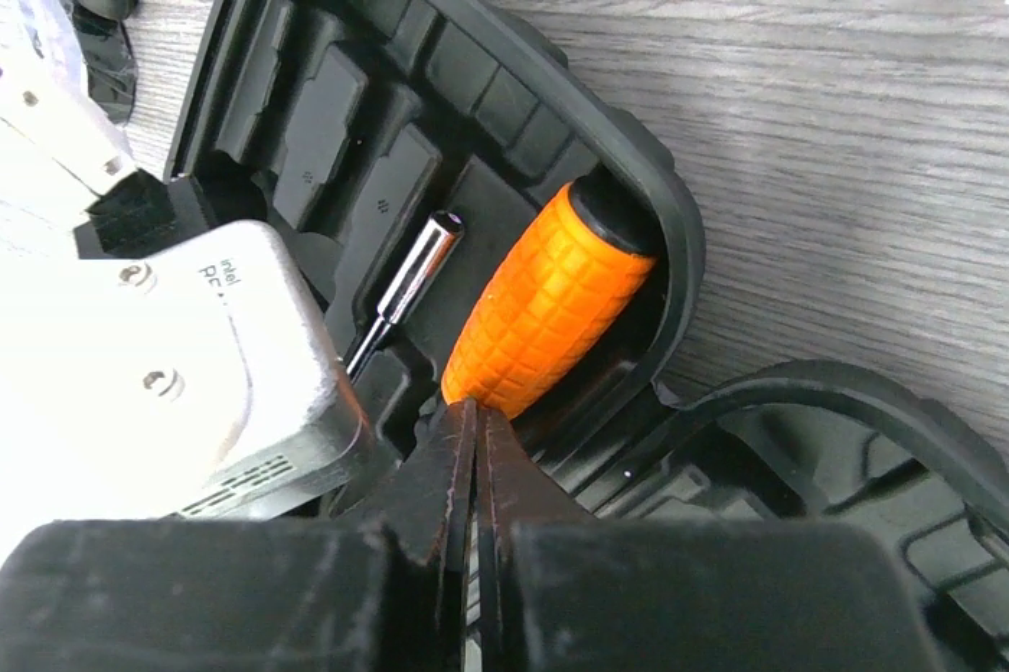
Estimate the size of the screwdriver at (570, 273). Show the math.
Real span ≈ 5.5 cm
Endpoints: (474, 397), (632, 196)
Apparent span = √((632 − 474)² + (397 − 196)²) = 256 px
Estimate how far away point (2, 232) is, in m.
0.374
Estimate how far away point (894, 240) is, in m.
0.120
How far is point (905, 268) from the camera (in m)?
0.120
